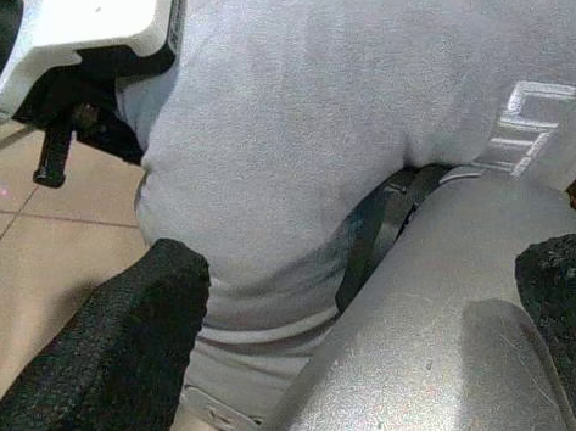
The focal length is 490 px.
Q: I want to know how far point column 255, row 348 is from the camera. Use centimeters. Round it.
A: The camera is 29 cm from point column 255, row 348.
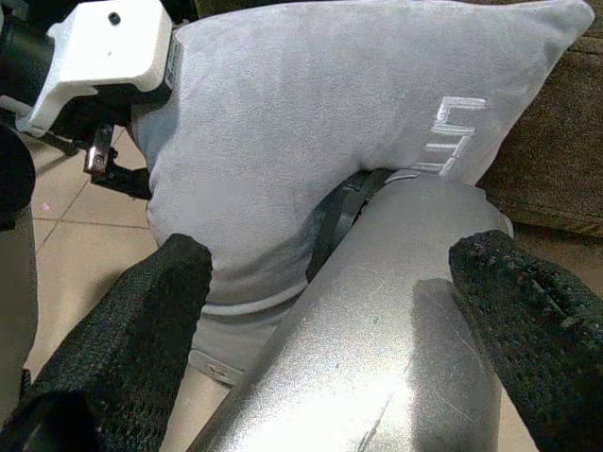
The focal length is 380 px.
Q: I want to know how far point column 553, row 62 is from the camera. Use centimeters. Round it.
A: The camera is 20 cm from point column 553, row 62.
